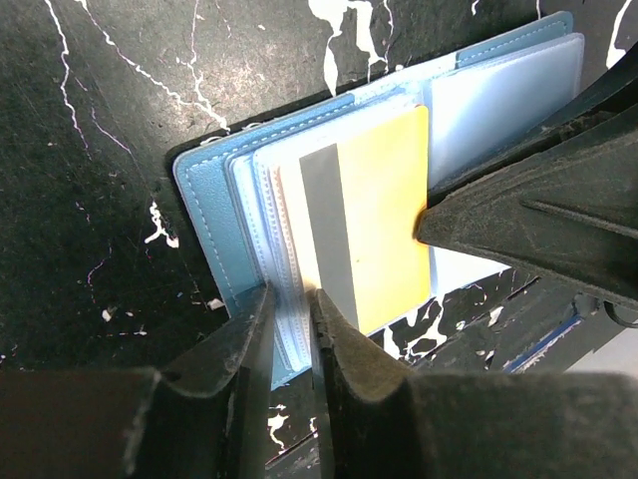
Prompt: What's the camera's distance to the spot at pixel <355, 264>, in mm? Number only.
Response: 153

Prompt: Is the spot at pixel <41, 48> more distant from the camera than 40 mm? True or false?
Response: true

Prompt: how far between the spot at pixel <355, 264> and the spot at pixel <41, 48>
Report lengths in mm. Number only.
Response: 109

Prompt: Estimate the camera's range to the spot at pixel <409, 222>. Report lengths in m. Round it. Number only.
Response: 0.16

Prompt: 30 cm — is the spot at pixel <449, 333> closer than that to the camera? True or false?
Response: true

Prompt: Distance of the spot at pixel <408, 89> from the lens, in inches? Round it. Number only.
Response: 6

